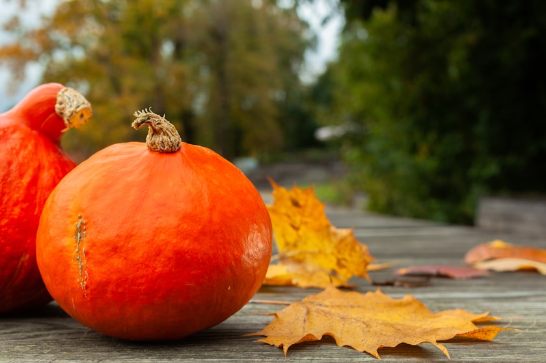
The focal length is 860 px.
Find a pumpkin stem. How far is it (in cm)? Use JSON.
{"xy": [158, 132], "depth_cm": 60.0}
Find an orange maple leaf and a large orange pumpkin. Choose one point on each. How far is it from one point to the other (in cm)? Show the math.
Orange maple leaf: pixel (370, 323), depth ≈ 61.9 cm
Large orange pumpkin: pixel (154, 237), depth ≈ 57.2 cm
Gap in the image plane ≈ 16.5 cm
Depth gap = 61.9 − 57.2 = 4.7 cm
Total distance = √(gap in the image plane² + depth gap²) = √(16.5² + 4.7²) = 17.2 cm
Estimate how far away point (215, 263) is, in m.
0.576
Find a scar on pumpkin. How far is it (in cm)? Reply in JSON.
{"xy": [81, 249], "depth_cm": 58.1}
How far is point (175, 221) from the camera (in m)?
0.574
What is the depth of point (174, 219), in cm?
57.4
